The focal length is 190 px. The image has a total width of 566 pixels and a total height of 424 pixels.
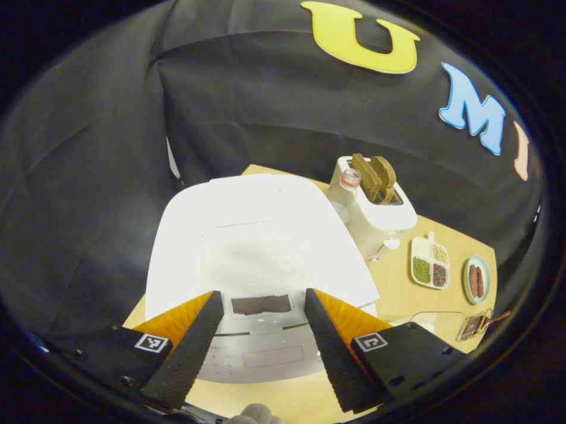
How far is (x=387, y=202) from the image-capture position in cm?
34.6

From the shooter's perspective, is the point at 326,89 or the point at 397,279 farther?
the point at 326,89

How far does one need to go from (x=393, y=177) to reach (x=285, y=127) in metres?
0.360

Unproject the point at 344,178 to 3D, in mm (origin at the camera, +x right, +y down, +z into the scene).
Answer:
(101, -62, 296)

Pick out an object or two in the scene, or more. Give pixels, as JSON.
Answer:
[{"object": "closed white rice cooker", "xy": [250, 247]}]

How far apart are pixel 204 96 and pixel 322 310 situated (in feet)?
2.197

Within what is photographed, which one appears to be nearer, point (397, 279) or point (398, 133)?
point (397, 279)

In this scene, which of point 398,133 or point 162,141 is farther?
point 162,141

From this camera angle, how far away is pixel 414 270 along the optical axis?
1.222 feet

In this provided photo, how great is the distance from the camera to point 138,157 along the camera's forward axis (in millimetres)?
492

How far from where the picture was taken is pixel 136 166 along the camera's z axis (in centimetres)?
49.8

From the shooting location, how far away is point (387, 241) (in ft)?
1.026

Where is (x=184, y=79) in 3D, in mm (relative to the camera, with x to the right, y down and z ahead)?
(-305, -501, 409)

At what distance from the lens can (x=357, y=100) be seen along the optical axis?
0.416 meters

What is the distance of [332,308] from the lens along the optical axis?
11.6cm

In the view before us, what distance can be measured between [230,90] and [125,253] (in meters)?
0.779

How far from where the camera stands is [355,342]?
68 millimetres

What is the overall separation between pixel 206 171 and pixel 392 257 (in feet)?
2.479
